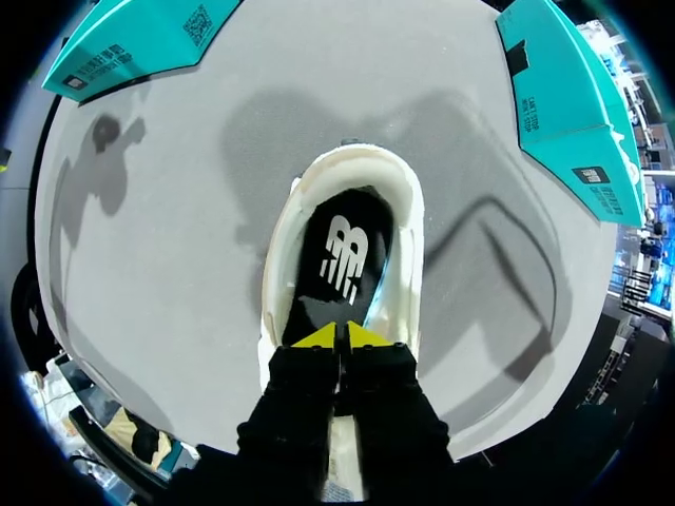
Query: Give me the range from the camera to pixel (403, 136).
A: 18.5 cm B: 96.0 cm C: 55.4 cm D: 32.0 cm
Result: A
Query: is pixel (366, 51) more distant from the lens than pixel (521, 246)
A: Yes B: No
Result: B
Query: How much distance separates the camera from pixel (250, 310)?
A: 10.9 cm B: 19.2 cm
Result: B
